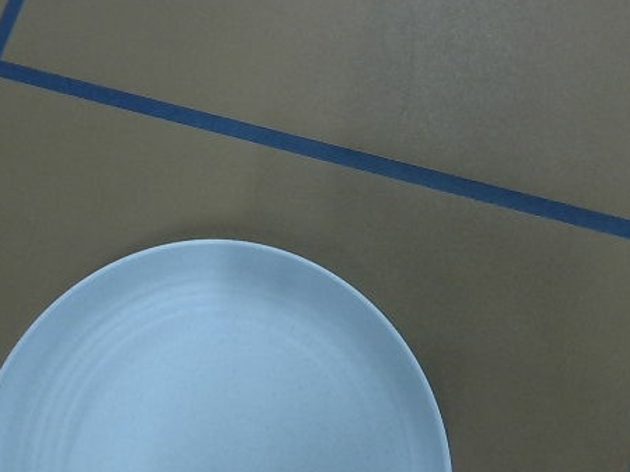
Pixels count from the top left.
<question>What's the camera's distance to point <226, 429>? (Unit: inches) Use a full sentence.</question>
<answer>The camera sees point <226, 429> at a depth of 13.1 in.</answer>
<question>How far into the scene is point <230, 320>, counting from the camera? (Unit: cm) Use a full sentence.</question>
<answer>In this image, the depth of point <230, 320> is roughly 33.8 cm.</answer>
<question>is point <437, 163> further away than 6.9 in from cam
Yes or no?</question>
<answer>yes</answer>
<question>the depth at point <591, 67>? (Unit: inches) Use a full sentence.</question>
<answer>Point <591, 67> lies at roughly 14.2 in from the camera.</answer>
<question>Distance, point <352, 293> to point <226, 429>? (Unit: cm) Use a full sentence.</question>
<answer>Point <352, 293> and point <226, 429> are 9.5 cm apart.</answer>
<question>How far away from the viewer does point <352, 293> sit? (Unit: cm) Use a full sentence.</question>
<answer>In camera coordinates, point <352, 293> has a depth of 32.1 cm.</answer>
